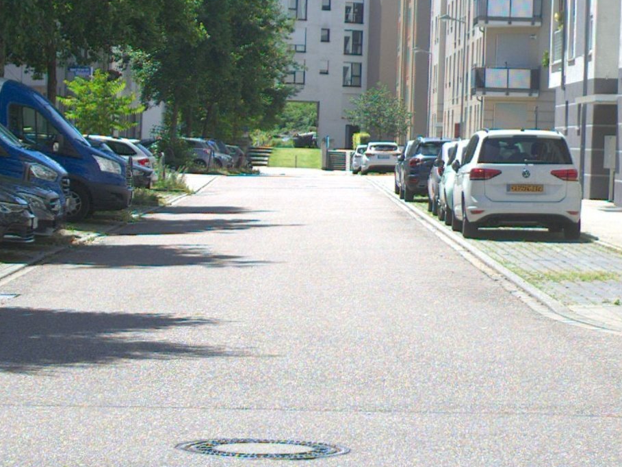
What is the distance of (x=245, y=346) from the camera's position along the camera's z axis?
54.7 feet

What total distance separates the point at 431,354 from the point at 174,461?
20.4 ft

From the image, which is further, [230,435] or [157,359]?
[157,359]

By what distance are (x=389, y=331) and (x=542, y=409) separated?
17.6 feet

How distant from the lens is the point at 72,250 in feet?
98.6

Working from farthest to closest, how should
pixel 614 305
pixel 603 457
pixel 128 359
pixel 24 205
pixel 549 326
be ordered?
pixel 24 205, pixel 614 305, pixel 549 326, pixel 128 359, pixel 603 457

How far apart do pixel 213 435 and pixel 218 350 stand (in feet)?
16.8

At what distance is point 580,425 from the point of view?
11.9 meters

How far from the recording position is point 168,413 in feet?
39.8

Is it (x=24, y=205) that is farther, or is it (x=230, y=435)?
(x=24, y=205)

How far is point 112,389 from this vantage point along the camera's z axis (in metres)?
13.4

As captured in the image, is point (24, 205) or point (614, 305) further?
point (24, 205)

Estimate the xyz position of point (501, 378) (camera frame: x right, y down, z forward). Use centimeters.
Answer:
(118, 89, 1451)

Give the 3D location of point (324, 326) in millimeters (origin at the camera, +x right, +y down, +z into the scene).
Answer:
(109, 720, 18233)

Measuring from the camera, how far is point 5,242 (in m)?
28.6

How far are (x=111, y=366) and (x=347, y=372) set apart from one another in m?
1.49

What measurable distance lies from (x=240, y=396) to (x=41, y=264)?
47.8 ft

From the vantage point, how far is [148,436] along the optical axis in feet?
35.9

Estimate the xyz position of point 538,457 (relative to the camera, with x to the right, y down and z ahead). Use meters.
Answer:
(1.02, 0.99, 10.50)

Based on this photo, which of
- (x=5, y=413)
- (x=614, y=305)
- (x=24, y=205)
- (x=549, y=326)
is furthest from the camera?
(x=24, y=205)

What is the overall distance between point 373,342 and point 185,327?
5.84ft

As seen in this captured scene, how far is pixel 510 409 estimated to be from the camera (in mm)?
12629

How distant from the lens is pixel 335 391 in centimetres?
1352
